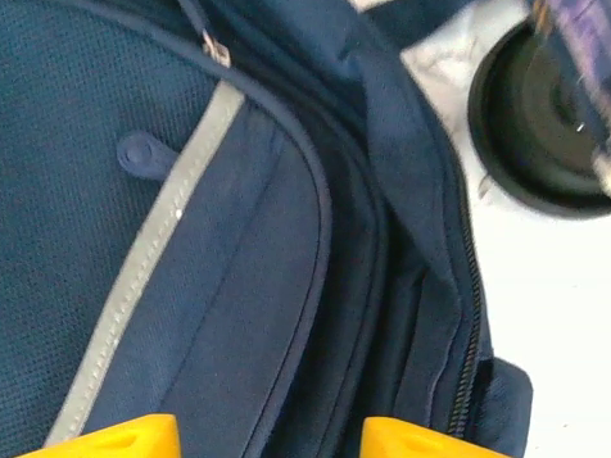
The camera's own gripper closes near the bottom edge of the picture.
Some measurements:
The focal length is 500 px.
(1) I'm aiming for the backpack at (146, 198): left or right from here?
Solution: Left
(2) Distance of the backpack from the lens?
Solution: 15.3 cm
